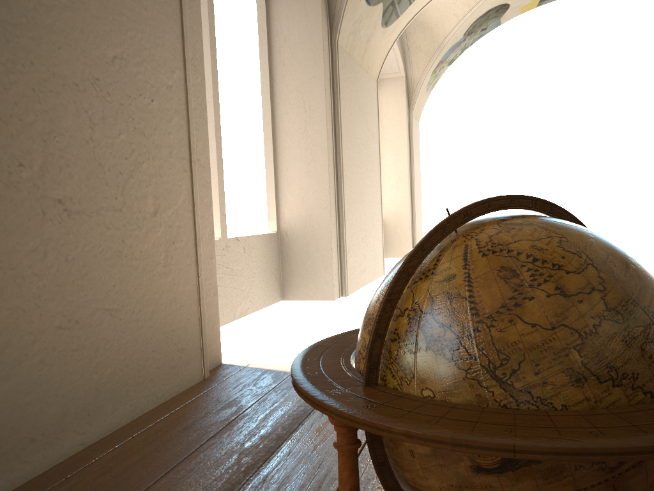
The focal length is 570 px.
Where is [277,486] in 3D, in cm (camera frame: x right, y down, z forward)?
(-26, 120, 296)

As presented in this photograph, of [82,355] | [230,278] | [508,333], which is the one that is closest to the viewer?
[508,333]

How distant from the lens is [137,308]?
4.13 metres

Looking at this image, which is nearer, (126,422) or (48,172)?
(48,172)

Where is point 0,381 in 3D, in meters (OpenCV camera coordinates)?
(-1.73, 0.66, 3.01)

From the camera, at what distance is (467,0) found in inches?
574

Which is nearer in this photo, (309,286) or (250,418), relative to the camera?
(250,418)

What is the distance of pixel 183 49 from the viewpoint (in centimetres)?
479

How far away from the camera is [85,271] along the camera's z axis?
3.63 m

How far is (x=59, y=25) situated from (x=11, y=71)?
1.72 ft

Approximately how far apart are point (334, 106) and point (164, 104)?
518 centimetres

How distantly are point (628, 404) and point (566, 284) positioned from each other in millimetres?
278

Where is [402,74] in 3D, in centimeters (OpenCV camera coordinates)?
(215, -523, 1625)

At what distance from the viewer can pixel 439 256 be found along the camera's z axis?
1.46 metres

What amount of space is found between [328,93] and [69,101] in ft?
19.7

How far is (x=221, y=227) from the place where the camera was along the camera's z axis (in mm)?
7460

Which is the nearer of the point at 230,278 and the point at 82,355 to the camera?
the point at 82,355

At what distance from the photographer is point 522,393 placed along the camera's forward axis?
121 centimetres

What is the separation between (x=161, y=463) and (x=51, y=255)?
1386mm

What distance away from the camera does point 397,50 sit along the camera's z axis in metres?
15.4

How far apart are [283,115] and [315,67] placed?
901mm

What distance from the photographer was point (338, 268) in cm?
940

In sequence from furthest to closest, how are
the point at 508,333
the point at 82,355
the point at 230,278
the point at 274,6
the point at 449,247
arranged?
the point at 274,6 → the point at 230,278 → the point at 82,355 → the point at 449,247 → the point at 508,333
